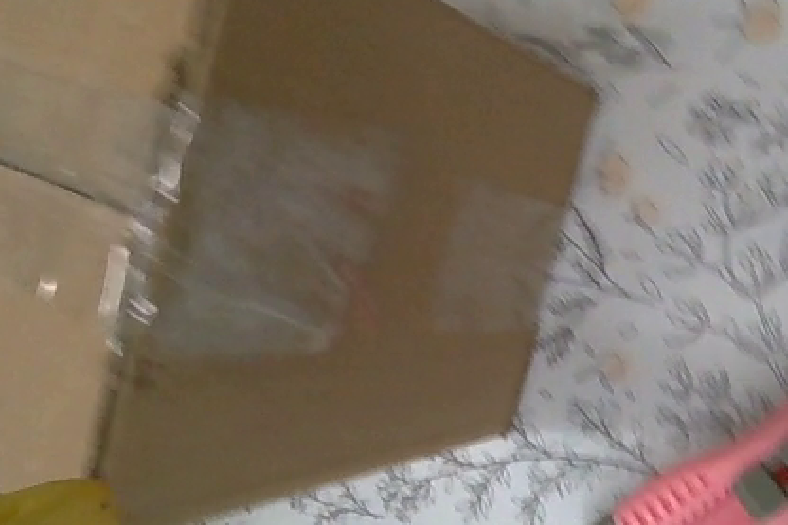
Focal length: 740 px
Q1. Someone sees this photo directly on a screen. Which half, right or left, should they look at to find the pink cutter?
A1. right

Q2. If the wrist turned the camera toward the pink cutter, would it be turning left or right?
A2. right

